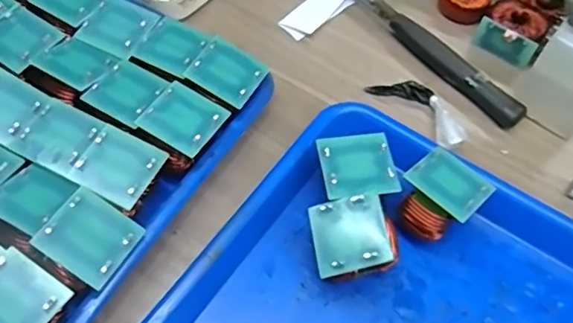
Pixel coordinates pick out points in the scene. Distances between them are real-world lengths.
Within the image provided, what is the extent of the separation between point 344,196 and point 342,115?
78mm

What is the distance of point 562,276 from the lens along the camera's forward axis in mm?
387

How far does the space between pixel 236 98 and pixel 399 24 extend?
0.591 feet

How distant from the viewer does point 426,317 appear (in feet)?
1.205

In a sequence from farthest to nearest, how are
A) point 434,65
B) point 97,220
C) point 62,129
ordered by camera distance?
point 434,65 → point 62,129 → point 97,220

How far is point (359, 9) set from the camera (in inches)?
20.60

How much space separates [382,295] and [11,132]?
0.860ft

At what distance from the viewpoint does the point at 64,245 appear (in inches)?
12.71

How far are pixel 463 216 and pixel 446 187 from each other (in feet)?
0.070

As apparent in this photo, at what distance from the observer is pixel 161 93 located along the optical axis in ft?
1.288

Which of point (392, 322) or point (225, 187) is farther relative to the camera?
point (225, 187)

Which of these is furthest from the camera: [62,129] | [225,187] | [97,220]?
[225,187]

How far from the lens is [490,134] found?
1.500 ft

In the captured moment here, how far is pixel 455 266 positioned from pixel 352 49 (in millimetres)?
211

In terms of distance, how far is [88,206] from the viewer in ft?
1.111

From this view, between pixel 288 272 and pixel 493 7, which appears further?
pixel 493 7

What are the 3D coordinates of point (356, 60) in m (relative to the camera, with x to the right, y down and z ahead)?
(0.060, -0.086, 0.493)

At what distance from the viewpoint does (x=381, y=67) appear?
491 mm

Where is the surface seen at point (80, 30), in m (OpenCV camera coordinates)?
(-0.153, -0.098, 0.428)

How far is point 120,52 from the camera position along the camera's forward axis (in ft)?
1.365

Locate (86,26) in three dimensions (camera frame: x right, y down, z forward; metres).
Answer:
(-0.149, -0.101, 0.429)

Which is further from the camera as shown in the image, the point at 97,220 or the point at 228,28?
the point at 228,28

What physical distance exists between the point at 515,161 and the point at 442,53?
4.24 inches
